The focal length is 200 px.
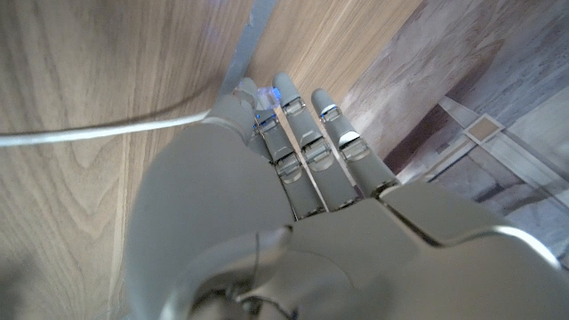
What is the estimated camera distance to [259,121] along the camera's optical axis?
13.8 centimetres

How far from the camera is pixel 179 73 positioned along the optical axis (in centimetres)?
14.3

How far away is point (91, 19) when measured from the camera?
0.096 metres

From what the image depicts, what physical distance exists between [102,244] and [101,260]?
0.162 ft

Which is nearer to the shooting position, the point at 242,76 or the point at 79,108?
the point at 79,108

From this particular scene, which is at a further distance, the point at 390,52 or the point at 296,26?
the point at 390,52

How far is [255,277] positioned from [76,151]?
16.9cm

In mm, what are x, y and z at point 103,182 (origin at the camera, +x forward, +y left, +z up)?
(176, 157, -14)

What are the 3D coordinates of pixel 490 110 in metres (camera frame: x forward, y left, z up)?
(0.242, -0.257, 0.061)

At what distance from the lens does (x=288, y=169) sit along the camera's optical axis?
12.2 cm

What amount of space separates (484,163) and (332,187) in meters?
0.269

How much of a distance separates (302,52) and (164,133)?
0.514 ft

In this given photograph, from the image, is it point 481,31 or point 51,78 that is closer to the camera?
point 51,78

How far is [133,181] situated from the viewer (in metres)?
0.199

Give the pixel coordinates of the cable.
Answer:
[98, 132]

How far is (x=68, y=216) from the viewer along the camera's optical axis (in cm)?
18.0

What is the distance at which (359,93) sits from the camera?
14.21 inches

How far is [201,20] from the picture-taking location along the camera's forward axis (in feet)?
0.413
